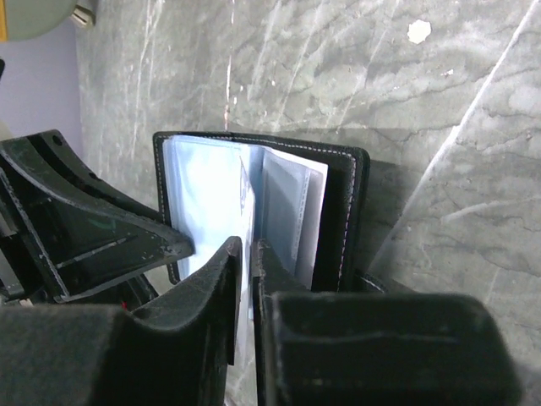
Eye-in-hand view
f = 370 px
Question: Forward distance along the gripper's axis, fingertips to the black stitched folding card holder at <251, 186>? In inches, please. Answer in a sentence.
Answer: The along-axis distance from the fingertips to the black stitched folding card holder at <251, 186> works out to 1.6 in.

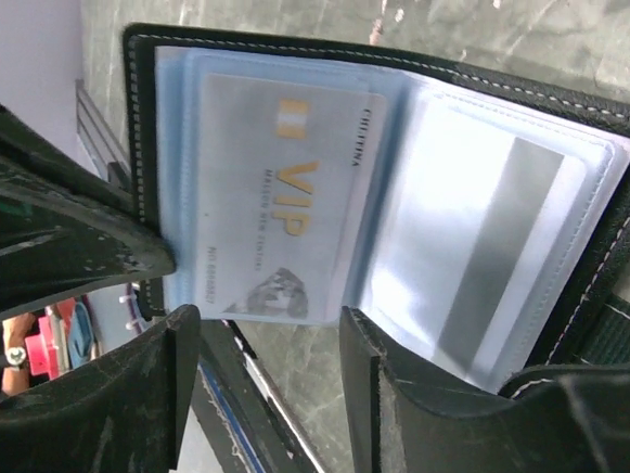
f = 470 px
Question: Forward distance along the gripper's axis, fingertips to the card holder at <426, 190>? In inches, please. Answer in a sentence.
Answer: The along-axis distance from the fingertips to the card holder at <426, 190> works out to 1.0 in.

